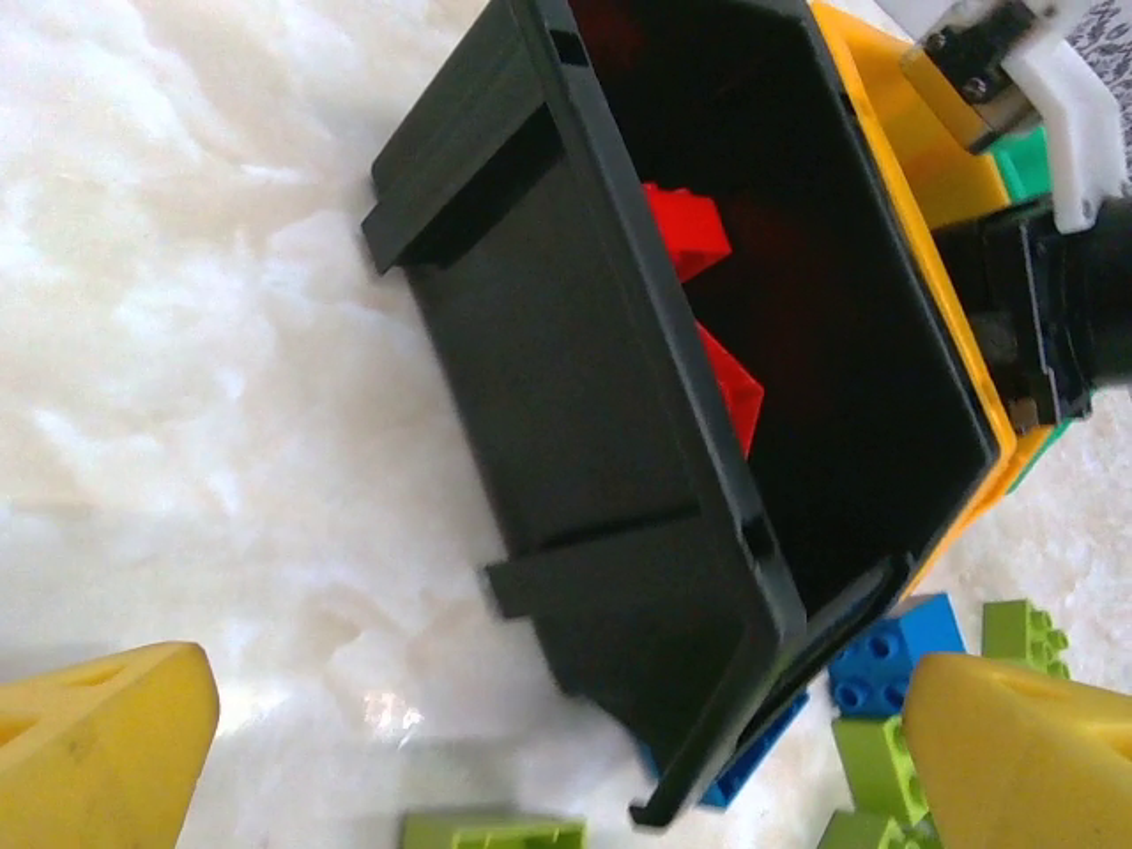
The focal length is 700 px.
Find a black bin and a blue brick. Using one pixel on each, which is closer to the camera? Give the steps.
Black bin: at (690, 575), depth: about 12.2 cm
Blue brick: at (871, 673), depth: about 23.2 cm
Depths: 12.2 < 23.2
Answer: black bin
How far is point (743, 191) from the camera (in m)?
0.213
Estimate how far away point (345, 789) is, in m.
0.138
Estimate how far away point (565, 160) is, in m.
0.125
